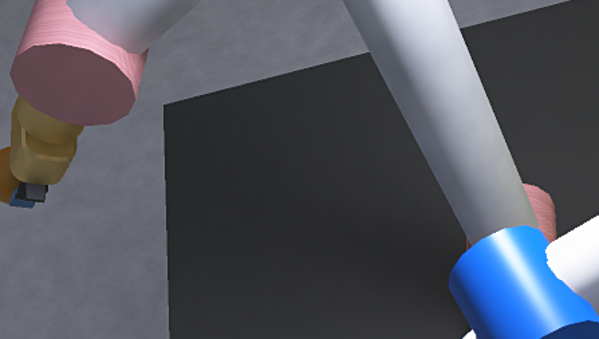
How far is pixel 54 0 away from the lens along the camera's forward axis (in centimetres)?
86.6

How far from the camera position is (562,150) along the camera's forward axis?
54.01 inches

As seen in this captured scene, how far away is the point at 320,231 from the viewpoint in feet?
4.588

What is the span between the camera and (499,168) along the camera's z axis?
38.31 inches

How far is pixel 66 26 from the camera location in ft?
2.759

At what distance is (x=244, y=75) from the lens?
9.751 feet

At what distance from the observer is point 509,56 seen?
4.948 feet
